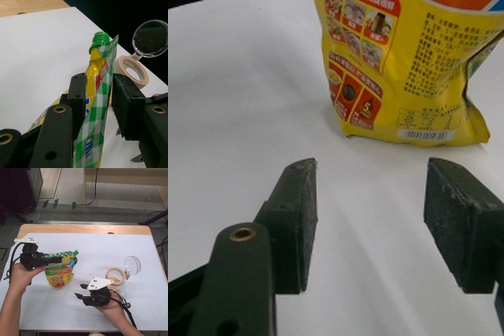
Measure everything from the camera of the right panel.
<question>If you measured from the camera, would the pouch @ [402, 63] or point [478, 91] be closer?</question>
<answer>the pouch @ [402, 63]</answer>
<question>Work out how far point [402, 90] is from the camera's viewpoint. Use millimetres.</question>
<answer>152 mm</answer>
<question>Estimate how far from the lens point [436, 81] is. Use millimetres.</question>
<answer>141 mm</answer>
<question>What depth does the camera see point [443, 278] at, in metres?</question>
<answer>0.15 m</answer>
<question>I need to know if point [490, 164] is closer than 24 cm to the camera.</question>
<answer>yes</answer>
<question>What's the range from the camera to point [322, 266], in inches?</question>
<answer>6 in</answer>
